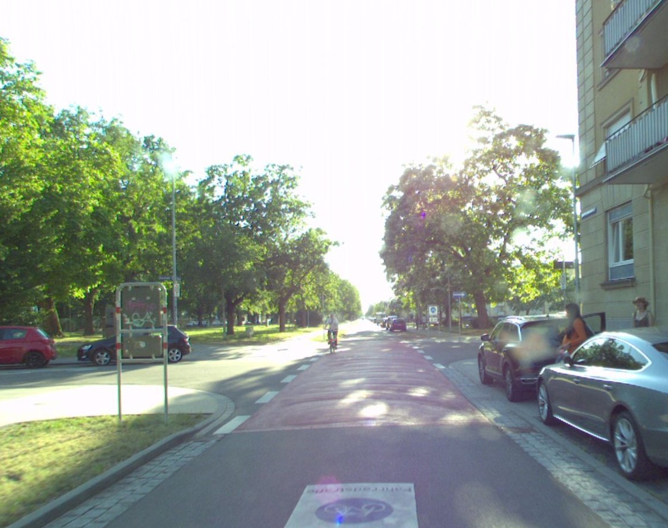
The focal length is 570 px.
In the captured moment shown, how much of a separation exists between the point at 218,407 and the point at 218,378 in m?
5.11

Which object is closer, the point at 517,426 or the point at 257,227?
the point at 517,426

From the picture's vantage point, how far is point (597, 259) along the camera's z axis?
1724cm

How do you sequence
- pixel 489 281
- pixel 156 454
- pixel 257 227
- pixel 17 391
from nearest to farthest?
pixel 156 454, pixel 17 391, pixel 489 281, pixel 257 227

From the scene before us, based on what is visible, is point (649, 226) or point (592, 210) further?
point (592, 210)

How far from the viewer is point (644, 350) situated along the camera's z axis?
16.9 ft

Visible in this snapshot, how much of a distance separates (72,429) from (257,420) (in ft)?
8.88

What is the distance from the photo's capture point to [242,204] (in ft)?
138

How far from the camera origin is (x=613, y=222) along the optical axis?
16.8m

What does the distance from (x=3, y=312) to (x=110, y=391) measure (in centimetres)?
1573

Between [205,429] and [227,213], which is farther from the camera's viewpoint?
[227,213]

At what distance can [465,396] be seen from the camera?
35.4 feet

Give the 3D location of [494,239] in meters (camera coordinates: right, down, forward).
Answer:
(13.52, -1.93, 46.30)

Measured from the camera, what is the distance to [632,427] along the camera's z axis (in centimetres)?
479

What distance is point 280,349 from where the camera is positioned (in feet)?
94.5

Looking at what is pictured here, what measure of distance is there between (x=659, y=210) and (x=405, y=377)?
24.9ft

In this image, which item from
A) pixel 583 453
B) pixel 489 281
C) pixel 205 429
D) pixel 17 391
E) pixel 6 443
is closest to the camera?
pixel 583 453

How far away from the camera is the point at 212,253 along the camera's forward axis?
33.0m

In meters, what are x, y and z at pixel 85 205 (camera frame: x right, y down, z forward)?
(-13.39, -2.99, 33.05)

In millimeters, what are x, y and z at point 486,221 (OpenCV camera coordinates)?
(12078, -3190, 43560)

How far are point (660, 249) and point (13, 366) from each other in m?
22.4

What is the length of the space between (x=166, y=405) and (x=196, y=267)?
2223 centimetres

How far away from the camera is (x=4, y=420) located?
366 inches
